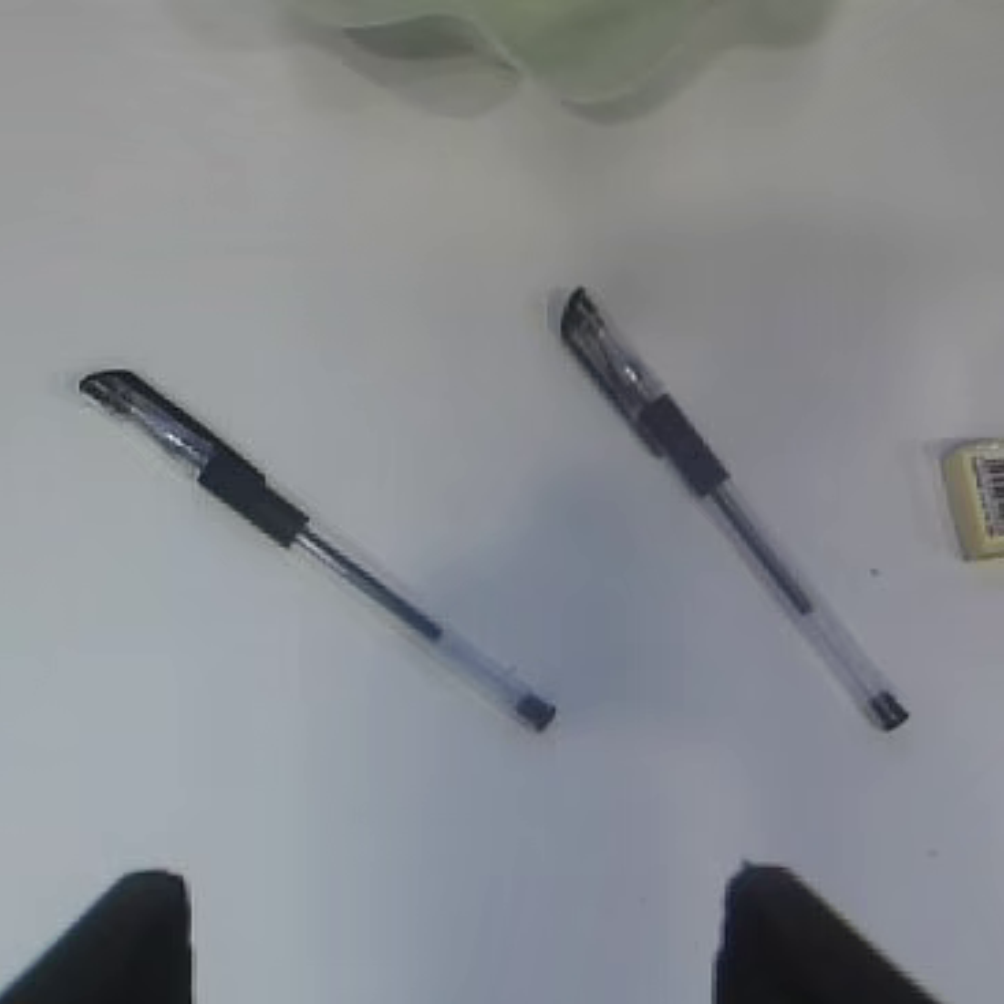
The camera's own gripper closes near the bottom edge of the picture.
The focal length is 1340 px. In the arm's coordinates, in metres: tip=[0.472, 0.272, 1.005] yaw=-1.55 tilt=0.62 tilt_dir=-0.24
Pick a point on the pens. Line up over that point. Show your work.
Pens: pixel (315, 551)
Where the gripper would land: (274, 934)
Error right in the image: about 0.007 m
Error up in the image: about 0.098 m
Image right, in the arm's axes = (cos(yaw), sin(yaw)) = (cos(-1.55), sin(-1.55)) = (0.021, -1.000)
Image up, in the arm's axes = (-sin(yaw), cos(yaw)) = (1.000, 0.021)
Move = error right * image right + error up * image up = 0.007 * (0.021, -1.000) + 0.098 * (1.000, 0.021) = (0.098, -0.005) m
New position = tip + move = (0.472, 0.272) + (0.098, -0.005) = (0.570, 0.267) m
Length of the move = sqrt(0.098^2 + (-0.005)^2) = 0.098 m
Lined up already (within 0.02 m)? 0.098 >= 0.02, so no
